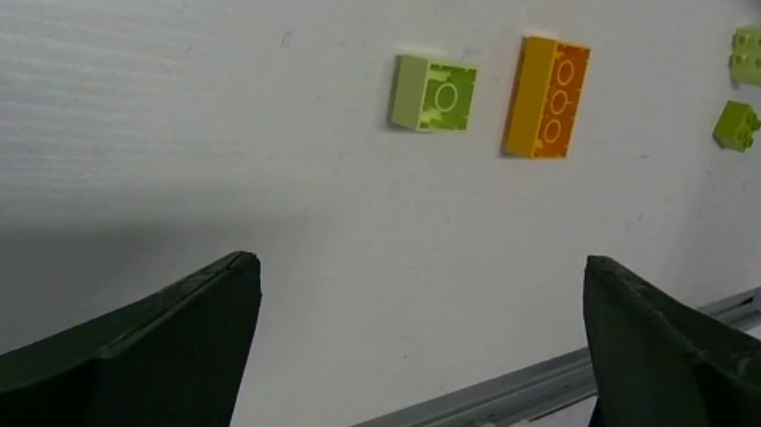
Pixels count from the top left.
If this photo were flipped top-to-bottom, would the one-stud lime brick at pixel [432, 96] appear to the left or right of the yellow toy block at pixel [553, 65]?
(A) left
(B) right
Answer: A
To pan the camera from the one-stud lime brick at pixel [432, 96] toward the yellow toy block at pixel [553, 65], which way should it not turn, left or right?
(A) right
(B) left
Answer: B
